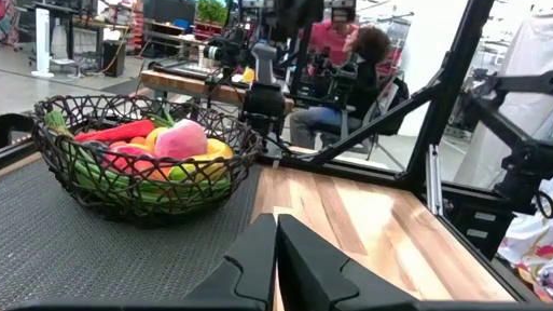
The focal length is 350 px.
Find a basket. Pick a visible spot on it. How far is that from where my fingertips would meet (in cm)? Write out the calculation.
Where the fingertips would meet: at (281, 231), depth ≈ 11.0 cm
Basket: at (123, 184), depth ≈ 39.5 cm
Ahead = object depth - fingertip depth = 39.5 - 11.0 = 28.5 cm
Right of the fingertips ≈ -15.3 cm
Down from the fingertips ≈ -0.3 cm
Straight-line distance = √(ahead² + right² + down²) = √(28.5² + (-15.3)² + (-0.3)²) = 32.3 cm
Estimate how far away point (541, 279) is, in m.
2.18
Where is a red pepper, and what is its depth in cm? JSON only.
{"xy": [137, 129], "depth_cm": 56.6}
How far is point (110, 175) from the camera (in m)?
0.39
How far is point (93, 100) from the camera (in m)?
0.57
